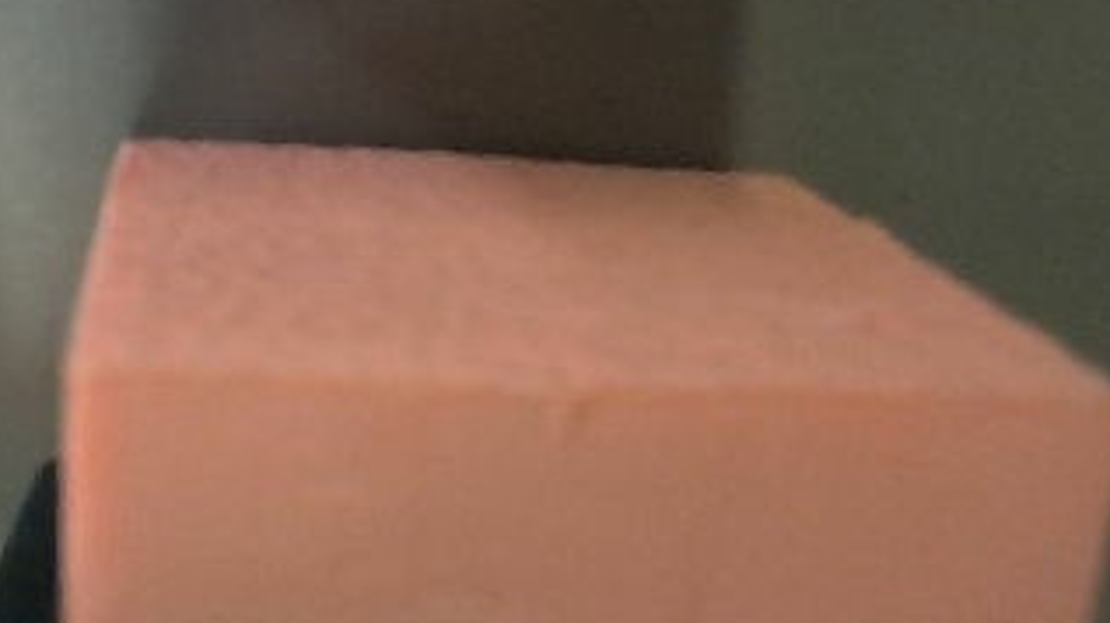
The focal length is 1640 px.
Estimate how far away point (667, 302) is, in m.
0.11
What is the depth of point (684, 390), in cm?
9.2
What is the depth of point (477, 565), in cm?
9.3
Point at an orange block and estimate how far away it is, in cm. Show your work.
Pixel: (583, 554)
Endpoints: (64, 559), (1093, 593)
Apparent size = √((1093 − 64)² + (593 − 559)²) = 1030 px
Real size ≈ 6.1 cm
Depth = focal length × real size ÷ apparent size = 1640 × 6.1 ÷ 1030 = 9.7 cm
